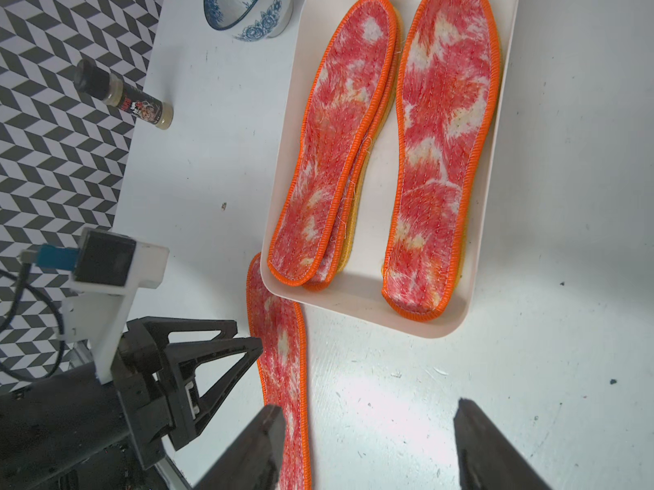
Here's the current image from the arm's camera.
Say whether the blue-and-white floral bowl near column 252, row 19 is left of the gripper.
Yes.
How much further along its pointing direction must the tool tip go to reach the level of the blue-and-white floral bowl?
About 30.2 cm.
